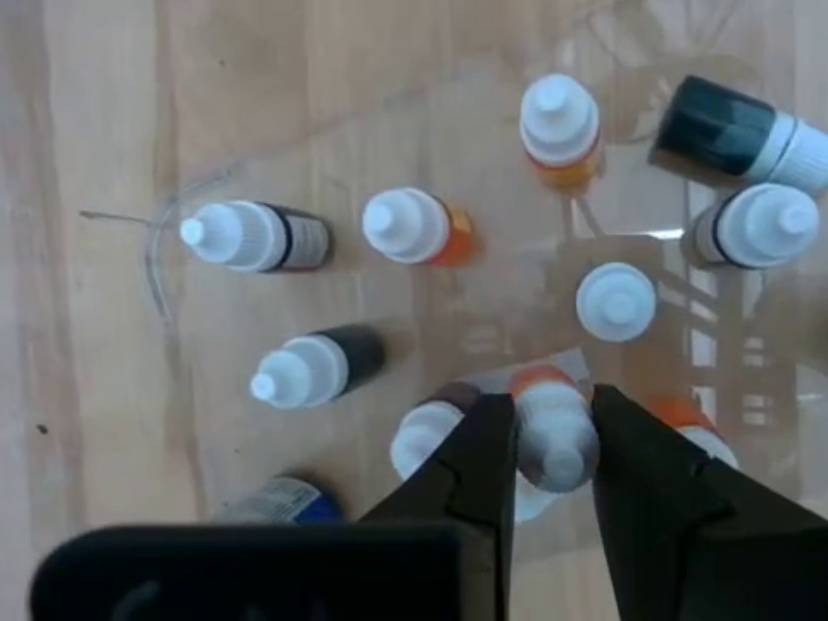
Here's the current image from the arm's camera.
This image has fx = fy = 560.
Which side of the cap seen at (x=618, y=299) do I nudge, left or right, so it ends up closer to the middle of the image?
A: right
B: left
A
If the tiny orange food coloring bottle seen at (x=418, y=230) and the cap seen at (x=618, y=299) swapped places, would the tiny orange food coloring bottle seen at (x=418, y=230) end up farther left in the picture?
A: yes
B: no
B
